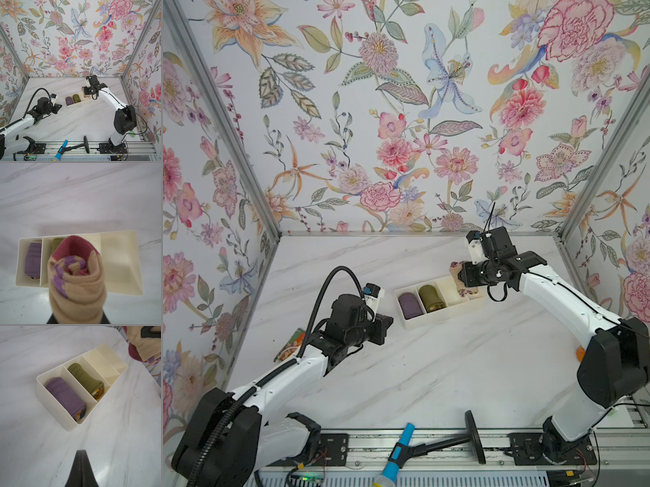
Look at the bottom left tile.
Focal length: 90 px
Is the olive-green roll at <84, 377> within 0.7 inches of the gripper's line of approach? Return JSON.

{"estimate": false}

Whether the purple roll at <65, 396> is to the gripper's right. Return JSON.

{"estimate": false}

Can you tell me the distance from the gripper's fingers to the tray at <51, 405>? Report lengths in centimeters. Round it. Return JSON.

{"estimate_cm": 12}

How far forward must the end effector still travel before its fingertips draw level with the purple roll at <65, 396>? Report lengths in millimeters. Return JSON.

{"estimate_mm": 116}

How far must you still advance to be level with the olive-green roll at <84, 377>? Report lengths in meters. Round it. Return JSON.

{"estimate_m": 0.17}

